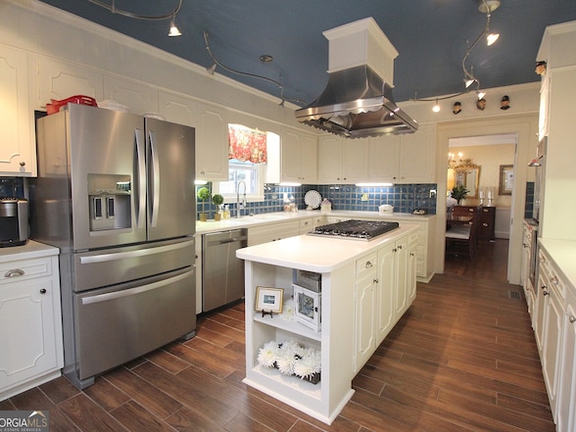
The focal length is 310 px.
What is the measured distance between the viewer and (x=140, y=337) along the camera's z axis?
2.32m

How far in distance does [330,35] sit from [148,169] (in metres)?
1.77

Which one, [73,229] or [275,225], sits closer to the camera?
[73,229]

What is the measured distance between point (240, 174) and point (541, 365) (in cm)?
370

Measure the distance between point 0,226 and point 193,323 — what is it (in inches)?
59.4

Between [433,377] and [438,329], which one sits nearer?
[433,377]

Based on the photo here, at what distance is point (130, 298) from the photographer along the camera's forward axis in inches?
88.7

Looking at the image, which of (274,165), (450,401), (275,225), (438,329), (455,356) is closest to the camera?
(450,401)

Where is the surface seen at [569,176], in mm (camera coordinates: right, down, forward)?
(2303, -321, 2473)

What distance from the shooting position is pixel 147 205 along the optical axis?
2320mm

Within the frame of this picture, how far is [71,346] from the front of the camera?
2.13 m

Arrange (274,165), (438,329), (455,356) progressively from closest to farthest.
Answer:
1. (455,356)
2. (438,329)
3. (274,165)

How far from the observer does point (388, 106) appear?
218 cm

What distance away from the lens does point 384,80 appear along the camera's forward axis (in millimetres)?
2557

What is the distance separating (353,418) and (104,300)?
1.74 meters

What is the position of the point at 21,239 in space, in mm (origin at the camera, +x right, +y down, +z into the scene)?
(-1808, 159, 2176)

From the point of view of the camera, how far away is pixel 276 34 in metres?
2.60

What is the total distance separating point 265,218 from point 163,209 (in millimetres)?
1722

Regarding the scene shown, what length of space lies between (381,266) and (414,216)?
2.49 metres

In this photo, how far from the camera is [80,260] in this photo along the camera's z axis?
6.65ft

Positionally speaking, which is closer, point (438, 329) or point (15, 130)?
point (15, 130)

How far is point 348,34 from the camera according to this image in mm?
2407

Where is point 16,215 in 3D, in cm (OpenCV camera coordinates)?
(-180, -1, 213)
